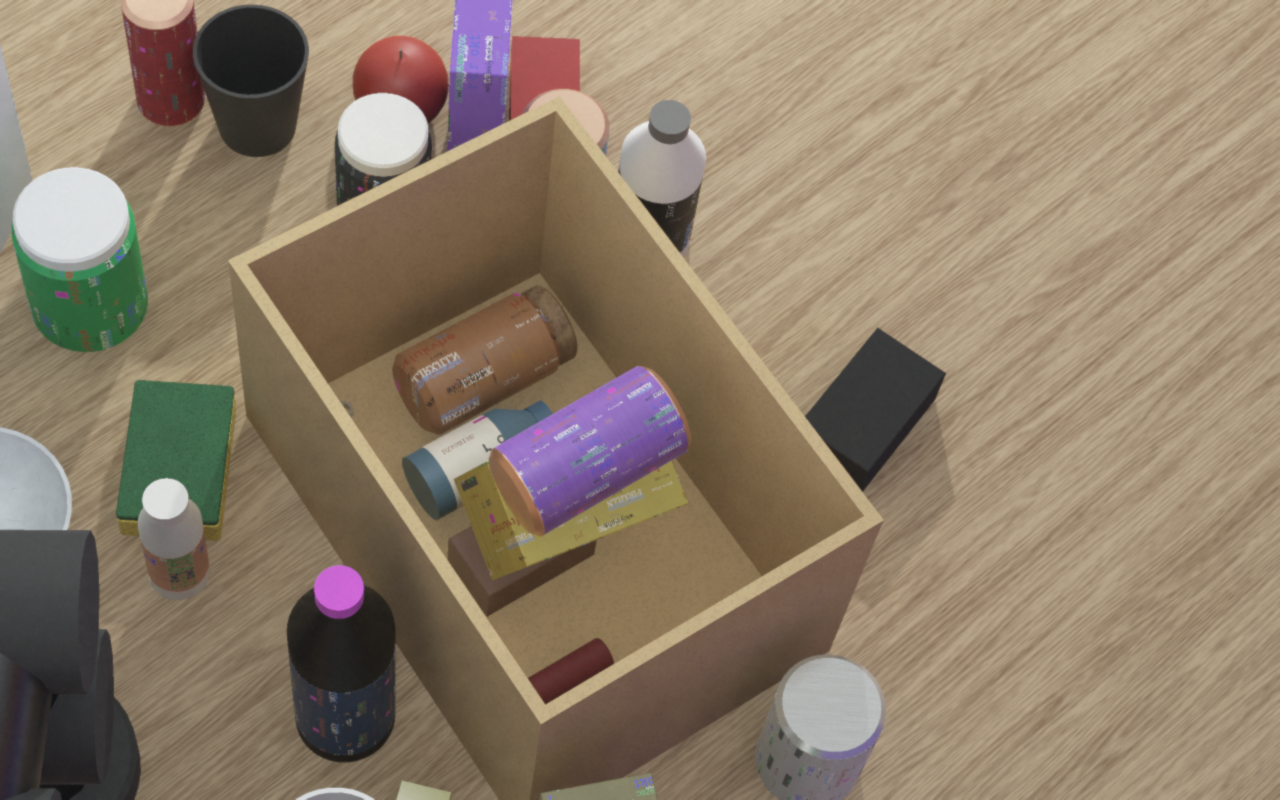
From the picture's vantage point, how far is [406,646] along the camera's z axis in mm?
1690

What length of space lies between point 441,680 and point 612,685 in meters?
0.20

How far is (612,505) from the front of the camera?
165.3 centimetres

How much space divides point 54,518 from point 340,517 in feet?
0.70

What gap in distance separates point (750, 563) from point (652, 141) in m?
0.32

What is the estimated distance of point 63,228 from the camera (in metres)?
1.70

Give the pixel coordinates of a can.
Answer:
[820, 729]

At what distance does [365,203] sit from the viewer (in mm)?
1627

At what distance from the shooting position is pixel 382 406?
1801mm

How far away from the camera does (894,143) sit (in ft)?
6.42

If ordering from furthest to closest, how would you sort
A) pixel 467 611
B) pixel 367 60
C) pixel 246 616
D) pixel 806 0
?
pixel 806 0, pixel 367 60, pixel 246 616, pixel 467 611

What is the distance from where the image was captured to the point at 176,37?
1.80 meters

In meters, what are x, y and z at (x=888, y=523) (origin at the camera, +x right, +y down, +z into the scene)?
(0.184, 0.091, 1.795)

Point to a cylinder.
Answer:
(571,670)

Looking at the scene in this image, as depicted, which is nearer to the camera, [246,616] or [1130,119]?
[246,616]

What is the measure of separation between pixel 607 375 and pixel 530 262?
0.343 ft

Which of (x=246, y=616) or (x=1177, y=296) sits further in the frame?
(x=1177, y=296)

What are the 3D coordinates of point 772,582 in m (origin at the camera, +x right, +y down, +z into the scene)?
(0.083, 0.114, 1.522)

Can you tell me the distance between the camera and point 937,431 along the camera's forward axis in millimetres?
1836
